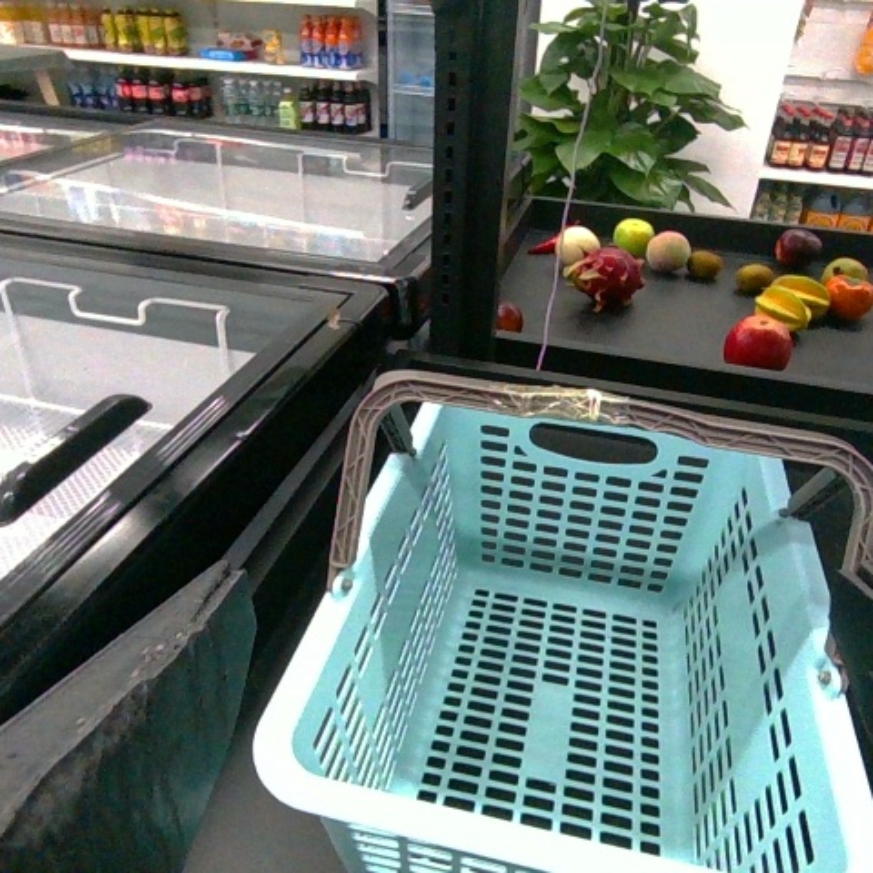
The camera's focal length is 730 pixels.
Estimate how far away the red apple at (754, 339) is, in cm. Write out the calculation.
Physical size: about 9.4 cm
Opposite edges: (727, 336), (792, 345)
Size in pixels = sqrt((792 - 727)^2 + (345 - 336)^2) = 66 px
Distance from the camera = focal length * physical size / size in pixels = 730 * 9.4 / 66 = 104.0 cm
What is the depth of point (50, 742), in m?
0.065
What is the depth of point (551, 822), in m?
0.512
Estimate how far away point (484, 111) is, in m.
0.806
